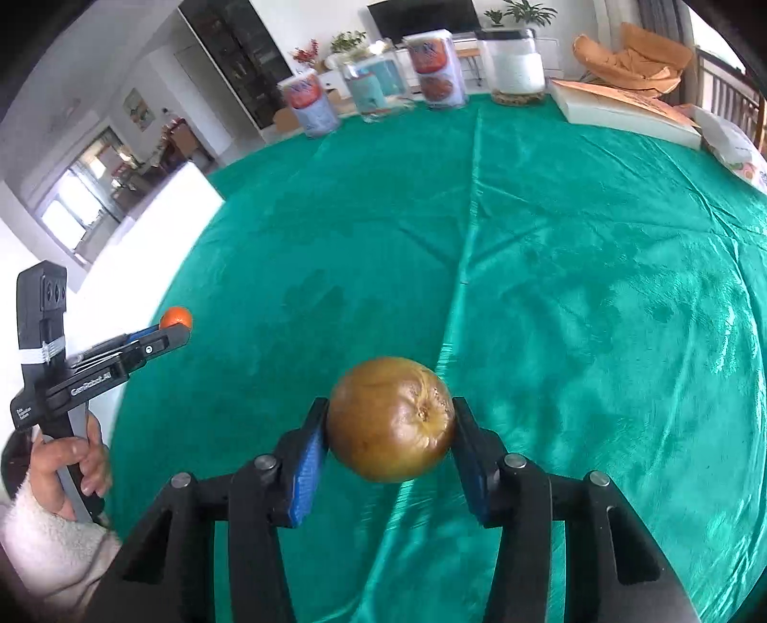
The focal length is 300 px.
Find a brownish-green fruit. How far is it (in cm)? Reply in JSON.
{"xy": [389, 411], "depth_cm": 7.9}
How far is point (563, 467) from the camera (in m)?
0.099
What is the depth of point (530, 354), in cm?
12.9
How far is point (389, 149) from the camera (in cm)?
27.9
